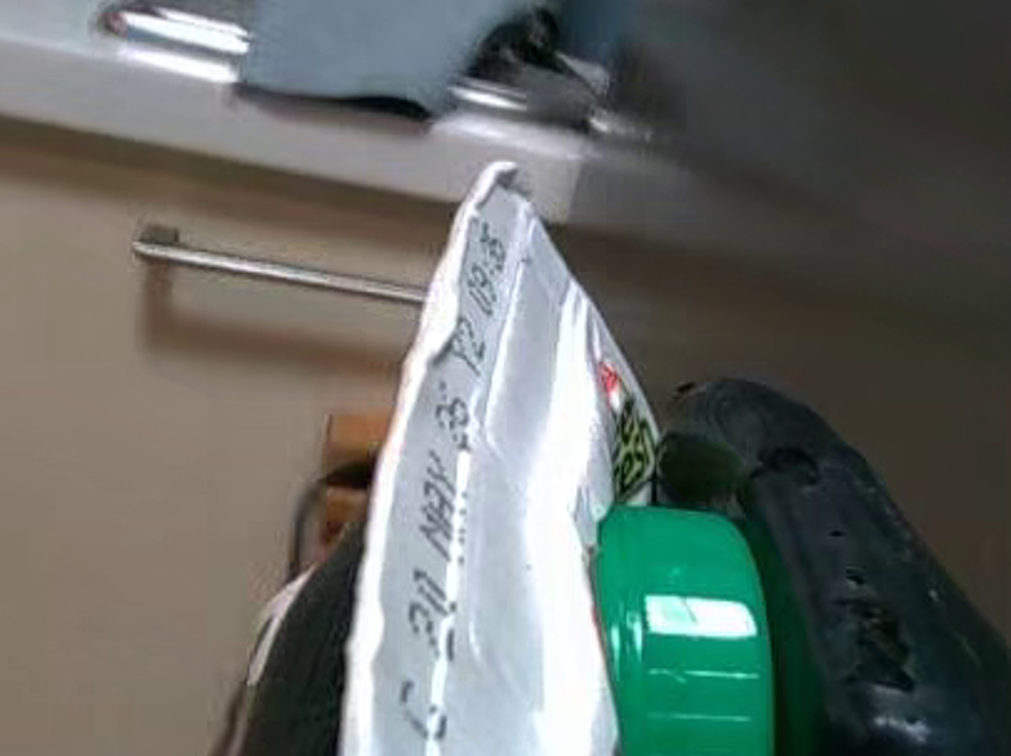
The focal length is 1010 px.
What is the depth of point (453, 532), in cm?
6.5
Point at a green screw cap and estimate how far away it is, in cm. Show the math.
Position in the image: (680, 595)
Endpoints: (618, 720), (773, 695)
Size in pixels = √((773 − 618)² + (720 − 695)²) = 157 px
Real size ≈ 1.0 cm
Depth = focal length × real size / size in pixels = 1010 × 1.0 / 157 = 6.4 cm
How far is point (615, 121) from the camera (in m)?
0.465
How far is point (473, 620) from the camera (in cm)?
6.2
